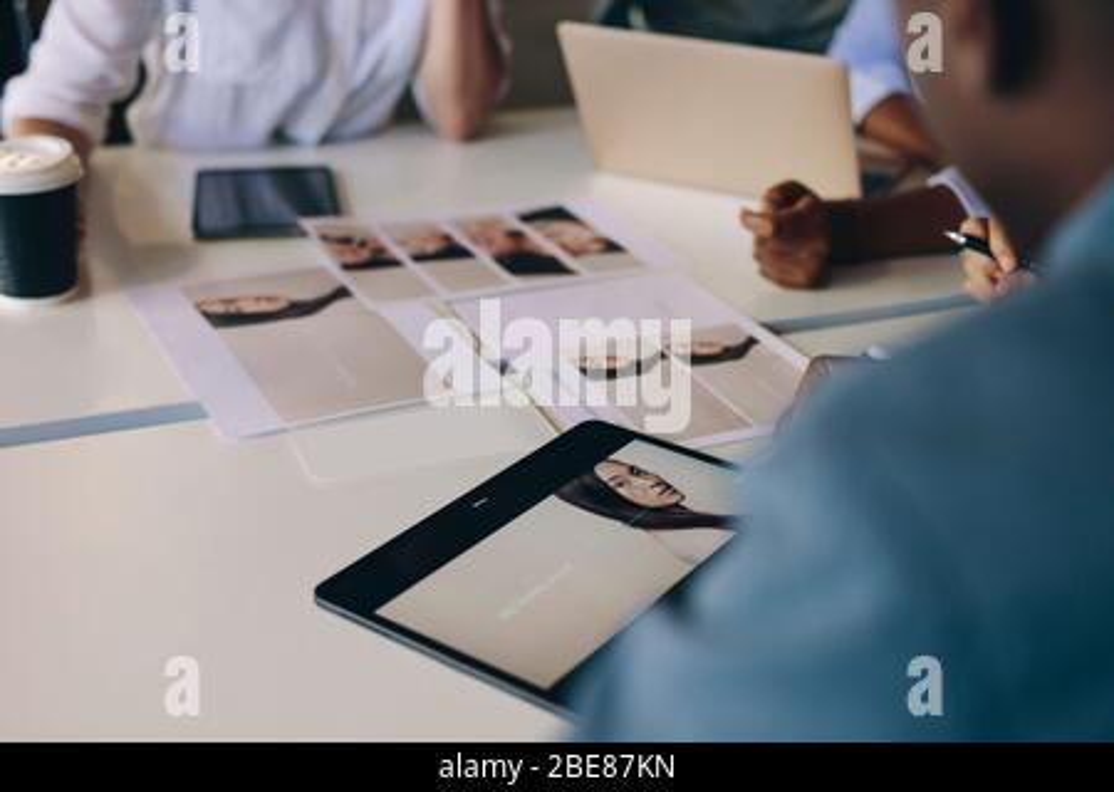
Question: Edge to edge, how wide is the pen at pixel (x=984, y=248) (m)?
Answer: 0.01 m

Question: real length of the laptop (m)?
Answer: 0.26 m

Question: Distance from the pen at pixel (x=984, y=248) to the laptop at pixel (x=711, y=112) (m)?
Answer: 0.34 m

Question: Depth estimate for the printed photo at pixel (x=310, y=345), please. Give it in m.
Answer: 1.56 m

